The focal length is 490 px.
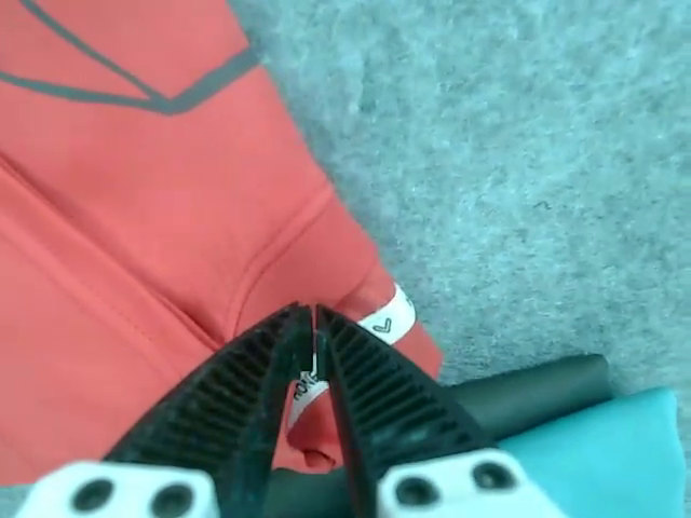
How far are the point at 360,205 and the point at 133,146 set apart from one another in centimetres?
5.8

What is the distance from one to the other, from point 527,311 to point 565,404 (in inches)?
1.20

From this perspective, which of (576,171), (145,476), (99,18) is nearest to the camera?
(145,476)

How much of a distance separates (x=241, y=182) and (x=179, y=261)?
2.8 cm

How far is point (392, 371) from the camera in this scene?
10.1cm

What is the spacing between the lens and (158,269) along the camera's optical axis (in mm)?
130

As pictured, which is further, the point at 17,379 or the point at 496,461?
the point at 17,379

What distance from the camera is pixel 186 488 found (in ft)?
0.243

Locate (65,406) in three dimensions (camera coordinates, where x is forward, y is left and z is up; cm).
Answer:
(14.5, 8.1, -4.5)

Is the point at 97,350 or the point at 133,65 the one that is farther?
the point at 97,350

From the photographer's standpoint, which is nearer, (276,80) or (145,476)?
(145,476)

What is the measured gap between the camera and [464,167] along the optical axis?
128mm

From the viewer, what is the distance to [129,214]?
0.408ft

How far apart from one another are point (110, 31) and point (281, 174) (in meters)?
0.048

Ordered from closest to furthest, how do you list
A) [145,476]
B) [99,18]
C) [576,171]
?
[145,476] → [99,18] → [576,171]

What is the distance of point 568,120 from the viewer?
0.402 ft

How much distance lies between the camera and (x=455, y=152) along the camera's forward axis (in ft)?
0.413

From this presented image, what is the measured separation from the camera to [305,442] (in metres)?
0.137

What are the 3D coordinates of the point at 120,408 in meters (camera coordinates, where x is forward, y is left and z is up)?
(0.145, 0.064, -0.046)

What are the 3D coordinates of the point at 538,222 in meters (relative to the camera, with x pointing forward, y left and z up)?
(0.135, -0.054, 0.008)

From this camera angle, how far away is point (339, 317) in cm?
11.9

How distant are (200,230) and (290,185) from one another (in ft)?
0.087
